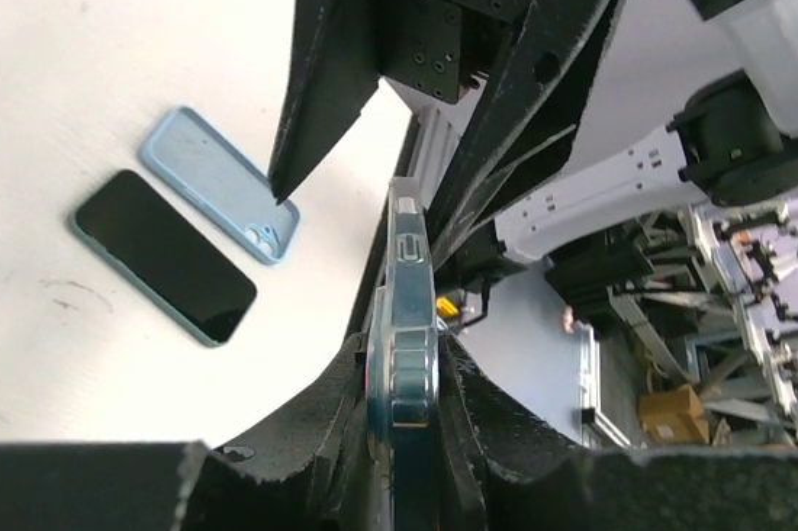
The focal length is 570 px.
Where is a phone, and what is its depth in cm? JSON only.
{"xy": [125, 222], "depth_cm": 43.0}
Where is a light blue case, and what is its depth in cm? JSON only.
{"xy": [186, 153], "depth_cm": 49.5}
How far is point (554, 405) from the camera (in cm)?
94.6
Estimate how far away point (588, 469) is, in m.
0.036
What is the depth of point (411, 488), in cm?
10.3
